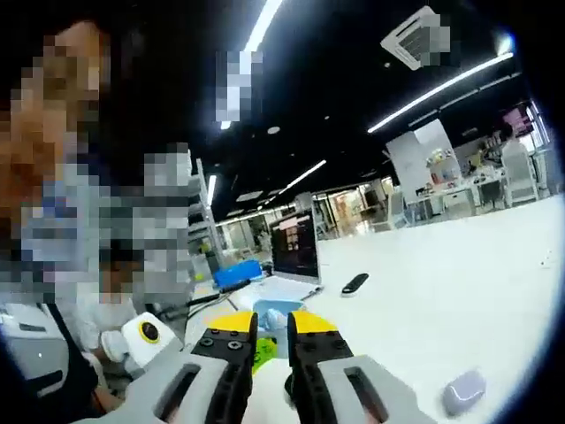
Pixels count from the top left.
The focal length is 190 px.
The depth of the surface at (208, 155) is 329.0 centimetres.
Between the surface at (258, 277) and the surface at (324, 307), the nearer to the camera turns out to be the surface at (324, 307).
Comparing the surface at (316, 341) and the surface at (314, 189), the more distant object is the surface at (314, 189).
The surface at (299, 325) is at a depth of 8.5 centimetres.
